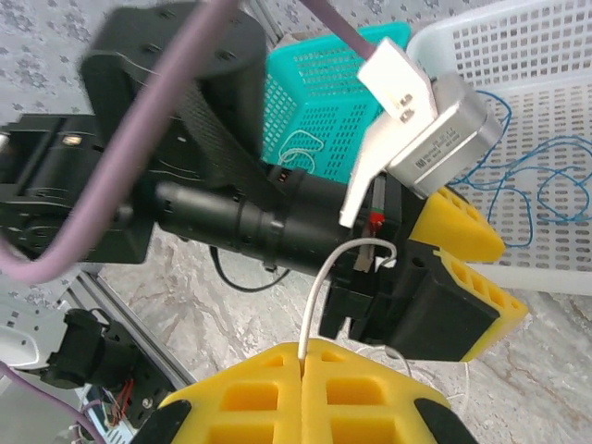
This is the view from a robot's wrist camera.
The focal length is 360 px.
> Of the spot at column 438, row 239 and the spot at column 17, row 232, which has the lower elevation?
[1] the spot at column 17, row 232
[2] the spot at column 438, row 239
2
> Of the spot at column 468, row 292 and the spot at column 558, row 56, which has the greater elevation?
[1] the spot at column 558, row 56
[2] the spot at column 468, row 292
2
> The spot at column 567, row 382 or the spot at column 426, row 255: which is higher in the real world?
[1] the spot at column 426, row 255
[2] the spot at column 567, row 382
1
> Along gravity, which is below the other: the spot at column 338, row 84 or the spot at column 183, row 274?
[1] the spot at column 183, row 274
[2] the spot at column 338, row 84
1
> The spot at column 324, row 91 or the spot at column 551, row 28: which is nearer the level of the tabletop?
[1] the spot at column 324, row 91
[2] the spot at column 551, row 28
1
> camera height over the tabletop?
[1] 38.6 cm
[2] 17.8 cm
1
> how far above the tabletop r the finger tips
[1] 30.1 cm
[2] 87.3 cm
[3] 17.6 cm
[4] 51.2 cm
1
